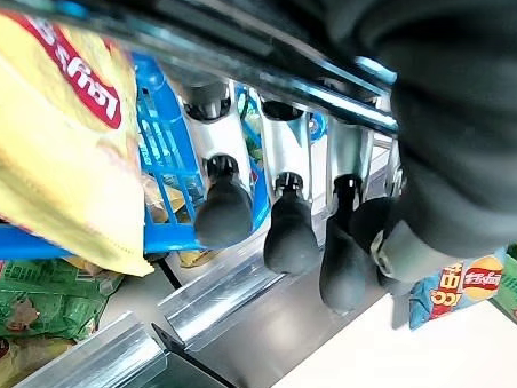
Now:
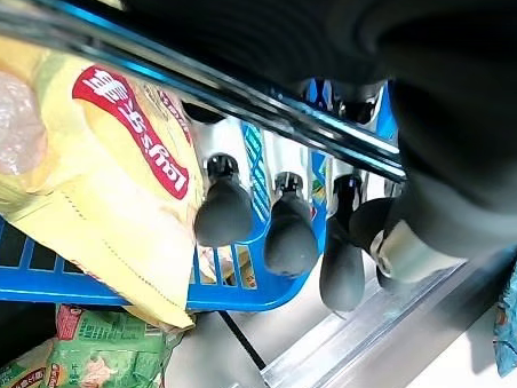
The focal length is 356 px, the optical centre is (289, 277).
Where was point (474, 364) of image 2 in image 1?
[393, 321]
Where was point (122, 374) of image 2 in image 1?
[52, 317]
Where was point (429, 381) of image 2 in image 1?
[351, 335]
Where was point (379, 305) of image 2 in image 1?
hidden
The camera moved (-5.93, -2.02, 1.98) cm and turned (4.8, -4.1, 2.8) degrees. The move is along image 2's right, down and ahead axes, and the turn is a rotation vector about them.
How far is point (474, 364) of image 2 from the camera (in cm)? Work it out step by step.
In image 1: (393, 321)
Lens distortion: small
With the camera's turn undone = (393, 321) rotated by (-4.8, 4.1, -2.8) degrees = (426, 347)
Parallax in x = 426 − 474 = -48 px
Pixels from centre = 426 − 289 = 137 px
Depth = (focal length × move right − pixels from centre × move ahead) / parallax = (356 × (-5.93) − 137 × 1.98) / (-48) = (-2111.08 − 271.26) / (-48) = -2382.34 / (-48) = 49.6 cm
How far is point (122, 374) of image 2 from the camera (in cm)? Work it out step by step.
In image 1: (52, 317)
Lens distortion: small
With the camera's turn undone = (52, 317) rotated by (-4.8, 4.1, -2.8) degrees = (87, 356)
Parallax in x = 87 − 122 = -35 px
Pixels from centre = 87 − 289 = -202 px
Depth = (focal length × move right − pixels from centre × move ahead) / parallax = (356 × (-5.93) − (-202) × 1.98) / (-35) = (-2111.08 − (-399.96)) / (-35) = -1711.12 / (-35) = 48.9 cm
